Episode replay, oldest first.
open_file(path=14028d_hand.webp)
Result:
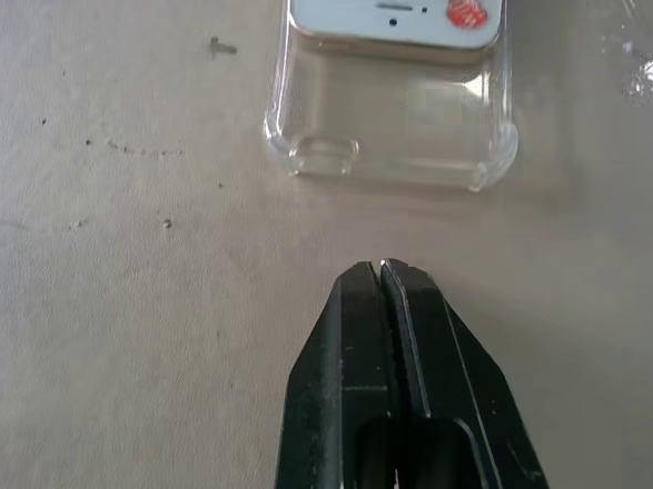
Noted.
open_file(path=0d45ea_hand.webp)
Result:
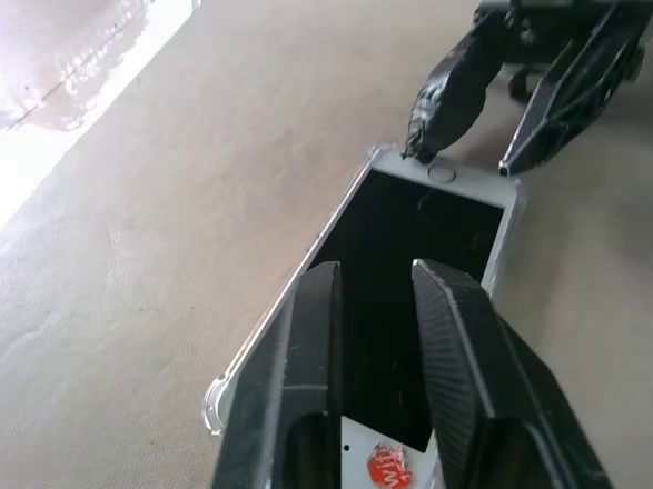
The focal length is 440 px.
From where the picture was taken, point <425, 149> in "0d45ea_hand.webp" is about 16.7 centimetres away.
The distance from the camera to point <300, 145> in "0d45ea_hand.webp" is 18.8 centimetres.
